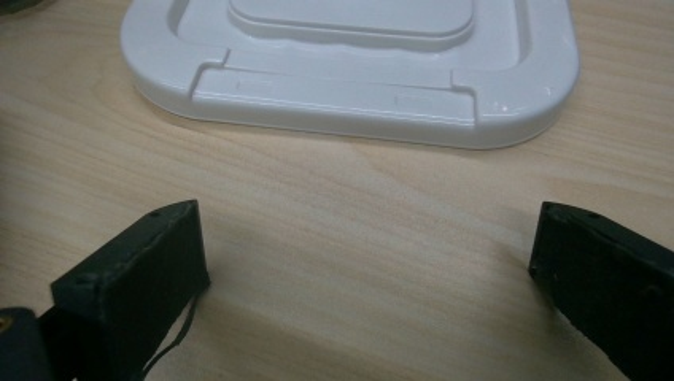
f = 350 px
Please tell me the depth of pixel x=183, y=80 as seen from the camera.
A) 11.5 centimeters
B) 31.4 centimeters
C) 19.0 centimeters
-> A)
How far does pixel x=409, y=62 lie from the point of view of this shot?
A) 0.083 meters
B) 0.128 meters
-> B)
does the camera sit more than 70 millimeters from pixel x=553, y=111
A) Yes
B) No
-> A)
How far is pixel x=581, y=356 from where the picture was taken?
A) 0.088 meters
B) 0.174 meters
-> A)
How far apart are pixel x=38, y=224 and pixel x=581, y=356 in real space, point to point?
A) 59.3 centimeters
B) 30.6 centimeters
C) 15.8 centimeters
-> C)
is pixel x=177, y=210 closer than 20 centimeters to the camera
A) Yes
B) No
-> A)
